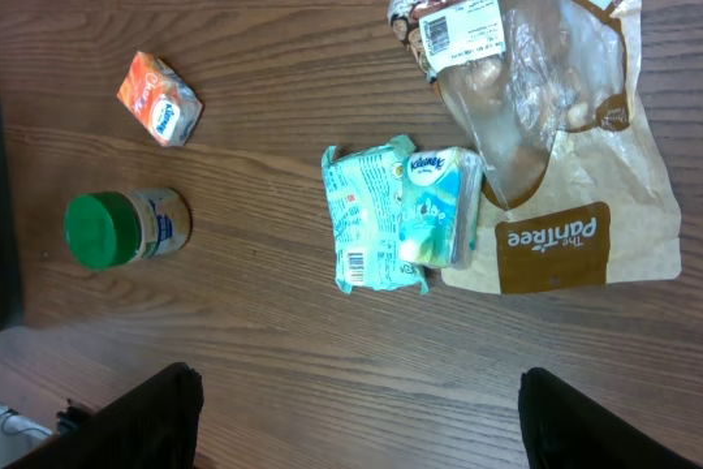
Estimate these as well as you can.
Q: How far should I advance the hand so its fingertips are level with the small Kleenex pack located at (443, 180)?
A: The small Kleenex pack located at (443, 180) is 17.9 centimetres ahead.
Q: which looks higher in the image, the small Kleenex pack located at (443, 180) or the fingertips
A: In the image, the small Kleenex pack located at (443, 180) appears higher than the fingertips.
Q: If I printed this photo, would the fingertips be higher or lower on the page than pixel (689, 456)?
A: The fingertips are higher in the photo.
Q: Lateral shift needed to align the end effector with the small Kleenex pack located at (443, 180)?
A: 4.5 centimetres to the right or so.
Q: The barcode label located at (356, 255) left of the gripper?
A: Yes
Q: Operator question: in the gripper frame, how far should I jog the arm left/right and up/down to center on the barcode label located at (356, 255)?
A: To line the gripper up with the barcode label located at (356, 255) in its own frame, it should move 1.1 centimetres to the left and 8.4 centimetres down.
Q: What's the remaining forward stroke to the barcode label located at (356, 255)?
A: 22.4 centimetres ahead.
